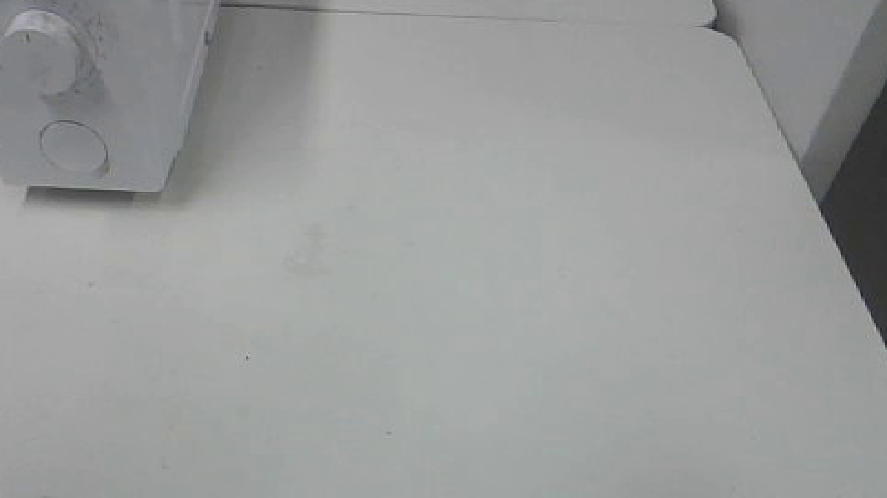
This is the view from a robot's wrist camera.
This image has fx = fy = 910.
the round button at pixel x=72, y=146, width ~3.6 centimeters
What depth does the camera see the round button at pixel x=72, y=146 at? ~49.8 centimeters
